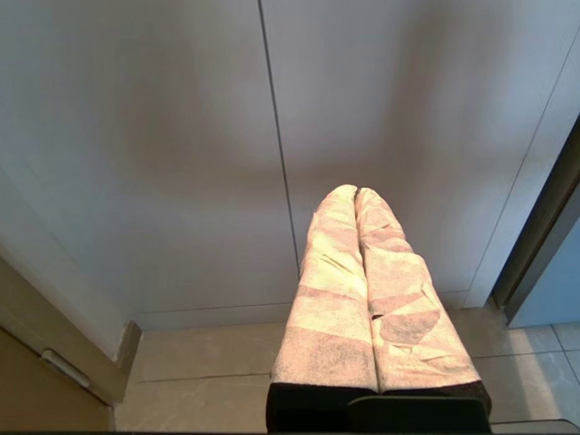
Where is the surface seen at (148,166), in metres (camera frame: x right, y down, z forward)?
(-0.246, -0.089, 0.733)

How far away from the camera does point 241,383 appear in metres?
1.080

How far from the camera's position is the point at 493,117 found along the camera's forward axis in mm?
685

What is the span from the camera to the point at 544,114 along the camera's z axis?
685mm

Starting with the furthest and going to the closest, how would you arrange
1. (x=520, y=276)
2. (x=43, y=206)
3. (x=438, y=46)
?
(x=520, y=276) → (x=43, y=206) → (x=438, y=46)

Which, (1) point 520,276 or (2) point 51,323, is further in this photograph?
(1) point 520,276

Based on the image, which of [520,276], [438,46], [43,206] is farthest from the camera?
[520,276]

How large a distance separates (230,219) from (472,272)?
63.8 centimetres

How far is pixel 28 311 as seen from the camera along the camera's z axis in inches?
28.92

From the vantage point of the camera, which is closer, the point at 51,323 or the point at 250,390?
the point at 51,323

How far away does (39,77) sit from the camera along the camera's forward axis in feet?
1.981

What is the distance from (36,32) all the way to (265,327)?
86.7cm

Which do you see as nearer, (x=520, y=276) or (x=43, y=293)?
(x=43, y=293)

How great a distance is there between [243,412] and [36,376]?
1.560 ft

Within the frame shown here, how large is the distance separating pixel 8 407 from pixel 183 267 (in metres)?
0.391

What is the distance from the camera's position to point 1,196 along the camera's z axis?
2.319ft

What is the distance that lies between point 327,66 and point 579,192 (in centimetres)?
54.8

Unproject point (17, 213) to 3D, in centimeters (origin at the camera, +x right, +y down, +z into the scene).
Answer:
(-47.1, -0.7, 74.0)

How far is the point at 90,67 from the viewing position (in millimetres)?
596

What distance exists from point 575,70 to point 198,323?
1026 millimetres

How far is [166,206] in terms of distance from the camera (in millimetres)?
807

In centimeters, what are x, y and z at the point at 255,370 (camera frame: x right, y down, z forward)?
(-9.5, 40.7, 110.0)

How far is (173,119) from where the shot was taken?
26.15 inches
